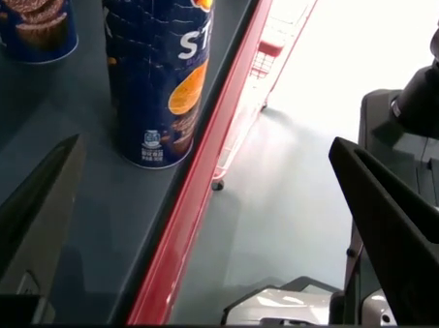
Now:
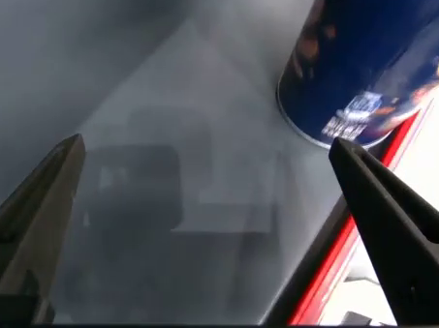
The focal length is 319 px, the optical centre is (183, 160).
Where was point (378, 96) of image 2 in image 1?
[155, 131]
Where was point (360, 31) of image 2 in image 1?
[127, 98]
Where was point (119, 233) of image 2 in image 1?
hidden
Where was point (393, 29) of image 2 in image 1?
[140, 95]
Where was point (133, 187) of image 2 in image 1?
hidden
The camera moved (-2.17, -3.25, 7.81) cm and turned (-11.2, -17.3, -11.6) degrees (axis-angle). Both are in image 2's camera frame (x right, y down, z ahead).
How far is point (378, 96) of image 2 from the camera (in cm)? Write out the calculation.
Same point in image 1: (155, 131)
Lens distortion: small
Without the rotation = (155, 131) rotated by (11.2, 17.3, 11.6) degrees = (267, 69)
Disparity in x = 267 − 378 = -111 px
Pixels from centre = 267 − 183 = 84 px
Depth = (focal length × move right − pixels from centre × move ahead) ÷ disparity = (319 × (-2.17) − 84 × 7.81) ÷ (-111) = (-692.23 − 656.04) ÷ (-111) = -1348.27 ÷ (-111) = 12.1 cm
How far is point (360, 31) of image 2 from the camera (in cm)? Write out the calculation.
Same point in image 1: (127, 98)
Lens distortion: small
Without the rotation = (127, 98) rotated by (11.2, 17.3, 11.6) degrees = (244, 29)
Disparity in x = 244 − 360 = -116 px
Pixels from centre = 244 − 183 = 61 px
Depth = (focal length × move right − pixels from centre × move ahead) ÷ disparity = (319 × (-2.17) − 61 × 7.81) ÷ (-116) = (-692.23 − 476.41) ÷ (-116) = -1168.64 ÷ (-116) = 10.1 cm
